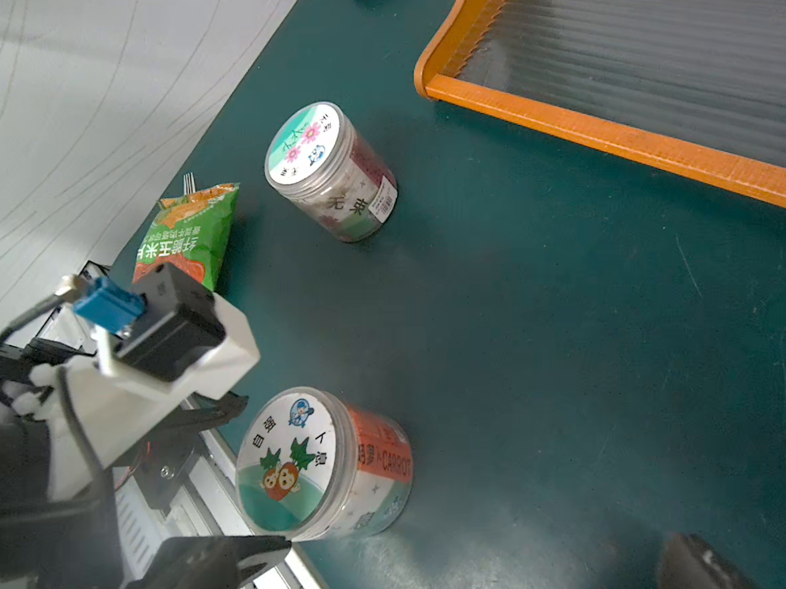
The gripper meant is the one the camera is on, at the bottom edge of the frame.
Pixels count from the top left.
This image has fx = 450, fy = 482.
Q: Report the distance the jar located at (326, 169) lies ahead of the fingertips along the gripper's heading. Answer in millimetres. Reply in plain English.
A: For the fingertips to be even with the jar located at (326, 169), the arm must advance 310 mm.
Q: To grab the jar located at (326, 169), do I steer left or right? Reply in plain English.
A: Relative to my fingers, the jar located at (326, 169) is on my left.
